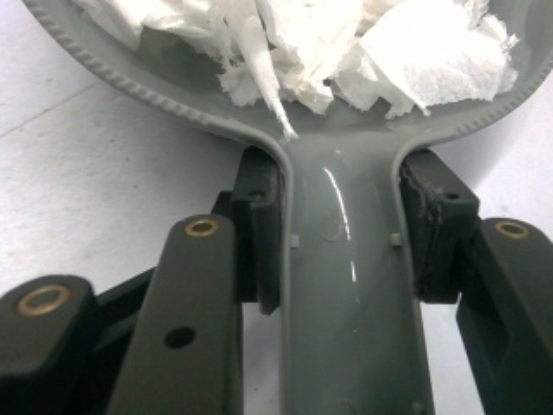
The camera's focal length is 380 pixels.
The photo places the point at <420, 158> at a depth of 10 centimeters.
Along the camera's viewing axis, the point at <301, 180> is 10 centimeters out.
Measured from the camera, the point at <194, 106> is 10 centimeters away.
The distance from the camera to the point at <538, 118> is 15 centimeters.
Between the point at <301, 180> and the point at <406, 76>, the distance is 5 centimeters.
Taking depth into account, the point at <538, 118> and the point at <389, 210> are 11 centimeters apart.
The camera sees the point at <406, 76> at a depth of 11 centimeters.
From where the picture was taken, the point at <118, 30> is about 11 centimeters away.
